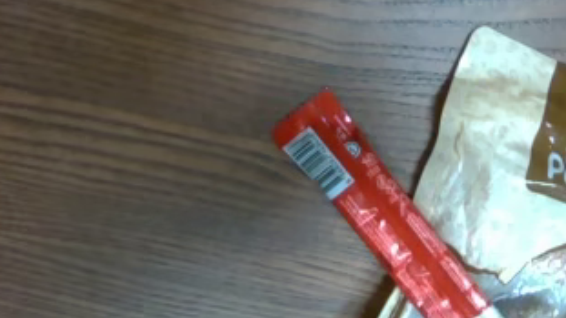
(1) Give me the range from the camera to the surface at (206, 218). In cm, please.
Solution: 28.9 cm.
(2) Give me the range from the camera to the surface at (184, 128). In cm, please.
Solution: 28.0 cm.
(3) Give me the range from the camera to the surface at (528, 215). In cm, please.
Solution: 25.4 cm.
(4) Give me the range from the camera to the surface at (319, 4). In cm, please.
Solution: 26.4 cm.
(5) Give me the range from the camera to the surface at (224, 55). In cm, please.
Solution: 27.1 cm.
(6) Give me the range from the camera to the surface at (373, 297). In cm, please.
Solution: 29.4 cm.
